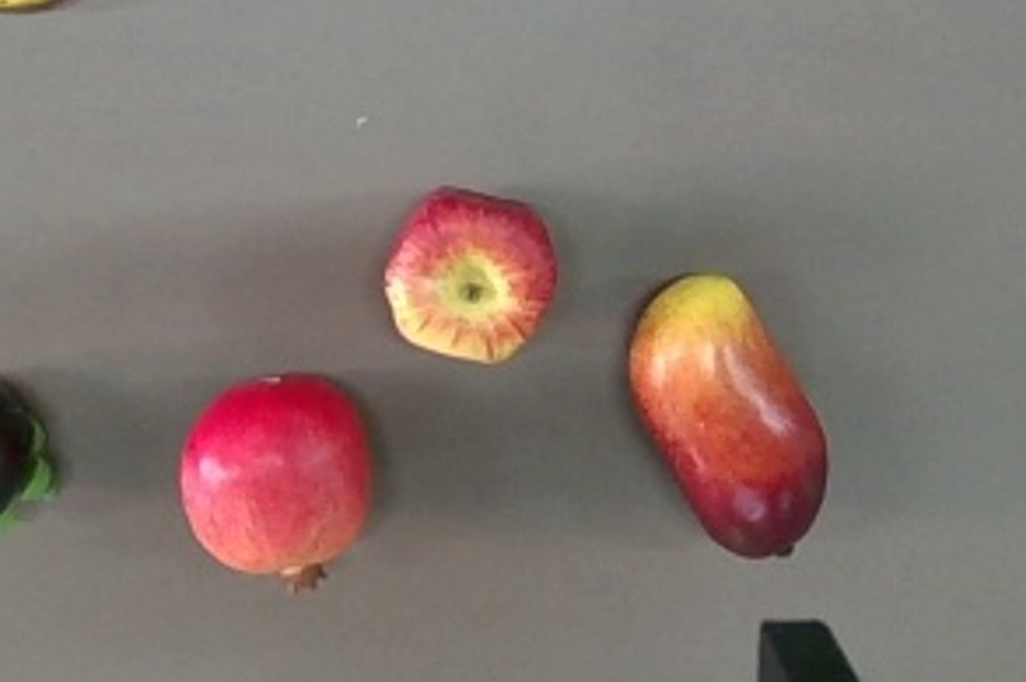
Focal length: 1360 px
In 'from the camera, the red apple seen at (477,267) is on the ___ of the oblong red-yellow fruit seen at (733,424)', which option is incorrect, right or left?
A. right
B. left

A

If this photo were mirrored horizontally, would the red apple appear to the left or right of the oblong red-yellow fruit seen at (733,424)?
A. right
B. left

A

